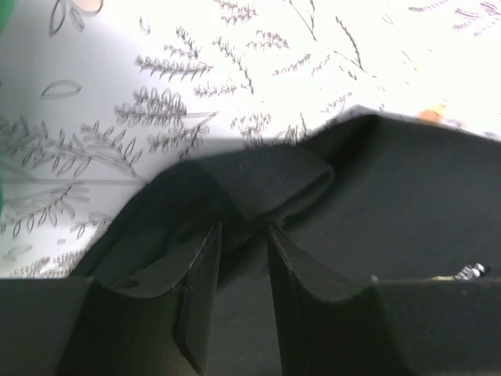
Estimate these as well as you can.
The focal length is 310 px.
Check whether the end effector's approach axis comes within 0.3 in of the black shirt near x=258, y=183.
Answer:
No.
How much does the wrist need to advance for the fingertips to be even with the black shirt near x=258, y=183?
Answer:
0.012 m.
